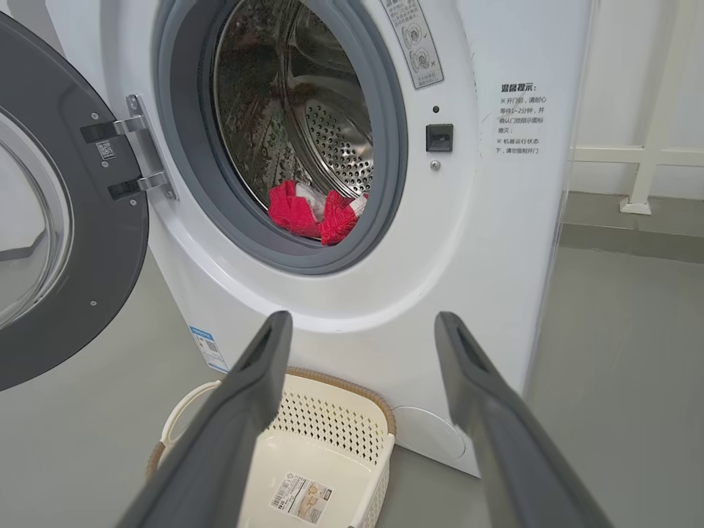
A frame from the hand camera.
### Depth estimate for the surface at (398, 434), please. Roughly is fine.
It's roughly 53 cm from the lens.

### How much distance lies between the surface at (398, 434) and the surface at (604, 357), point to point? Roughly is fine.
The distance is about 43 cm.

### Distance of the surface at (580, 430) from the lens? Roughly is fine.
Approximately 55 cm.

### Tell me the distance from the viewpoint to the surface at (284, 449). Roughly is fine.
About 59 cm from the camera.

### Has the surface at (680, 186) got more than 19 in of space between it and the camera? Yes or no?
yes

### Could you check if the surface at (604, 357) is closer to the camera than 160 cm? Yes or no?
yes

